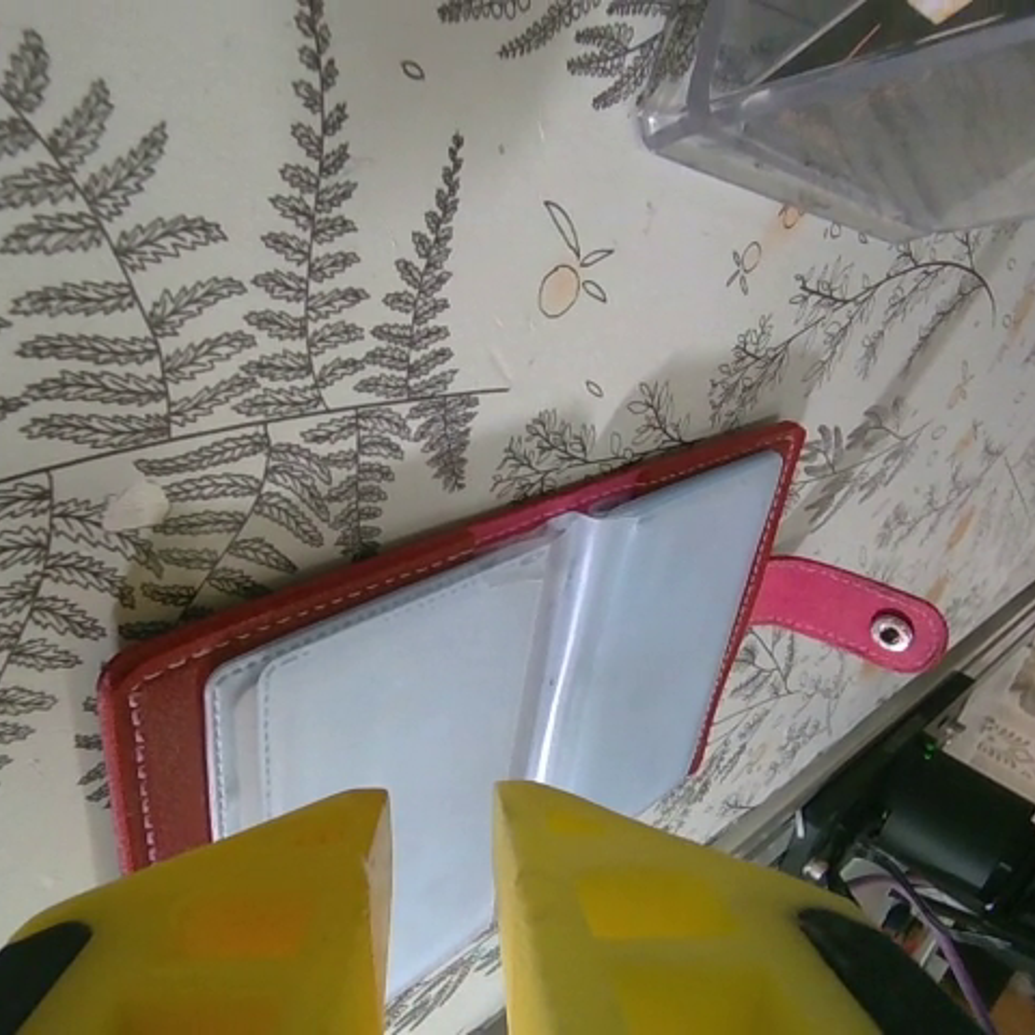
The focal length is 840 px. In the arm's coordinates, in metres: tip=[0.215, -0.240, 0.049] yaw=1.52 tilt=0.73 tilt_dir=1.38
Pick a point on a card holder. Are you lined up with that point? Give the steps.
Card holder: pixel (443, 647)
Going straight down, the gripper lands at: (302, 696)
Offset right in the image ≈ 0.025 m
Offset up in the image ≈ -0.006 m, ignoring height (the point only appears above the landing spot because of the viewpoint)
Image right, in the arm's axes = (cos(yaw), sin(yaw)) = (cos(1.52), sin(1.52)) = (0.051, 0.999)
Image up, in the arm's axes = (-sin(yaw), cos(yaw)) = (-0.999, 0.051)
Move = offset right * image right + offset up * image up = 0.025 * (0.051, 0.999) + (-0.006) * (-0.999, 0.051) = (0.007, 0.025) m
New position = tip + move = (0.215, -0.240) + (0.007, 0.025) = (0.222, -0.215) m
Length of the move = sqrt(0.007^2 + 0.025^2) = 0.026 m
Lined up (within 0.02 m)? 0.026 >= 0.02, so no
